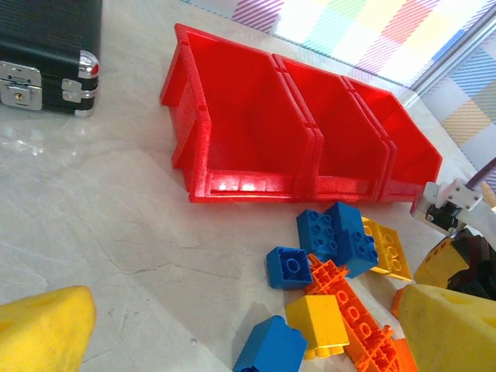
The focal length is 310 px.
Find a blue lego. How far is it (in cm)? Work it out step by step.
Pixel: (288, 267)
Edge pixels: (267, 269), (308, 265)
Size in the image = √((308 - 267)² + (269 - 265)²) = 41 px
Physical size ≈ 3.7 cm
Depth = focal length × physical size / size in the image = 310 × 3.7 / 41 = 28.0 cm
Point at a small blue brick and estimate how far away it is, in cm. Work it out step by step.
Pixel: (315, 232)
Edge pixels: (299, 239), (334, 232)
Size in the image = √((334 - 299)² + (239 - 232)²) = 36 px
Physical size ≈ 3.8 cm
Depth = focal length × physical size / size in the image = 310 × 3.8 / 36 = 32.7 cm
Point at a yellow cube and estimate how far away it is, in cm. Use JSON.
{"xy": [314, 315], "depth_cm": 23.5}
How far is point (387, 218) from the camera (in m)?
0.416
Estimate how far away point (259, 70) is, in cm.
36.7
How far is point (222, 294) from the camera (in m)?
0.246
